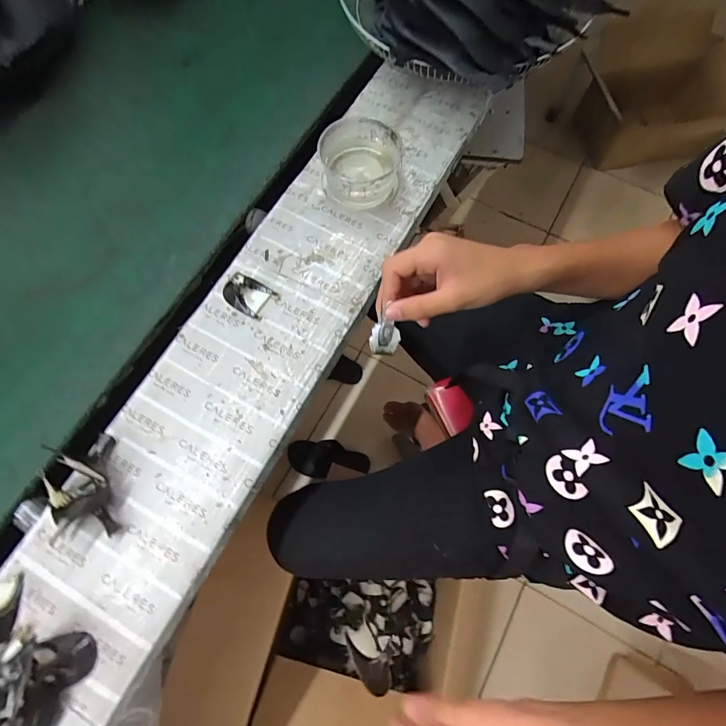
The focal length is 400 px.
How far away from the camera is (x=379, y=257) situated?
57.4 centimetres

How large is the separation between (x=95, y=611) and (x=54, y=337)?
37.0cm

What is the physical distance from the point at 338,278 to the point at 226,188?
35.7 cm

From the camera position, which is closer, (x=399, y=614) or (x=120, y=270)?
(x=120, y=270)

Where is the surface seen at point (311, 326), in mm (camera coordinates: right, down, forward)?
(-70, -50, 540)

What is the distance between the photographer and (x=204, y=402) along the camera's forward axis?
50.7 cm

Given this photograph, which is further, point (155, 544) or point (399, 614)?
point (399, 614)

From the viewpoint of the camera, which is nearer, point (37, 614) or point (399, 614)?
point (37, 614)

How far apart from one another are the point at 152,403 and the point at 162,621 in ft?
0.813

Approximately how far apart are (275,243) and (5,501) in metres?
0.473

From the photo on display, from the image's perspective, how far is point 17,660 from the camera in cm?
39.1

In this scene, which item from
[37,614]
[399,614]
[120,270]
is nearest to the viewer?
[37,614]

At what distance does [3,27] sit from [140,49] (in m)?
0.236

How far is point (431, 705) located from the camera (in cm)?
38.8

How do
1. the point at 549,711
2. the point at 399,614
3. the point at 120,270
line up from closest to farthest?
the point at 549,711 → the point at 120,270 → the point at 399,614

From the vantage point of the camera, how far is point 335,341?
1.765 feet

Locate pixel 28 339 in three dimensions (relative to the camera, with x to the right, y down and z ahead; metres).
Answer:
(-0.473, -0.033, 0.564)

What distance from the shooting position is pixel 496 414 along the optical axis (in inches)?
18.12

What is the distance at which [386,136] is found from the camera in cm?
58.3

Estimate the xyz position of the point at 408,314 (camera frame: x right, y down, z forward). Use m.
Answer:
(0.041, -0.044, 0.359)

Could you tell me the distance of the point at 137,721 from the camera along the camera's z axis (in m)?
0.602

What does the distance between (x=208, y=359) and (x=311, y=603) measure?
30.38 inches

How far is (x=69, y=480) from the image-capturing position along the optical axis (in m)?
0.475
